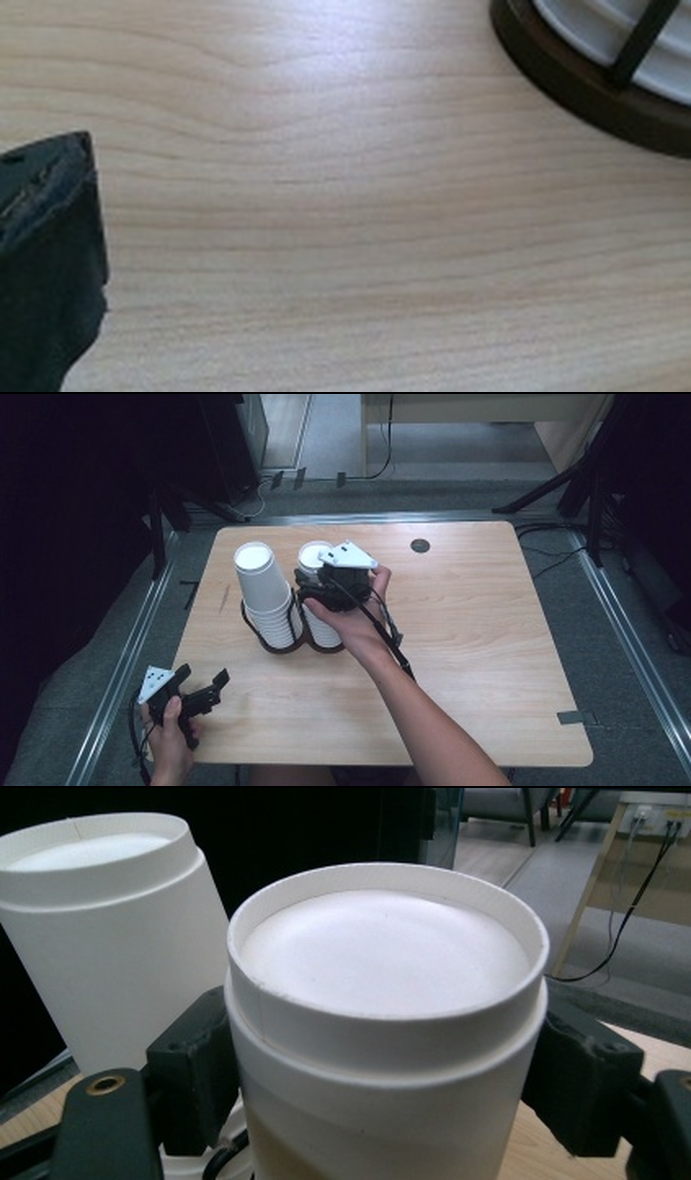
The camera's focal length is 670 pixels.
[INFO] Distance (the spot at pixel (325,228), the holder at (655,109)): 10.5 centimeters.
[INFO] real distance the spot at pixel (291,99) to the spot at pixel (640,160): 10.2 centimeters.
[INFO] the spot at pixel (527,381) depth (from camera): 13.7 centimeters.
[INFO] the holder at (655,109) z distance from camera: 18.7 centimeters.
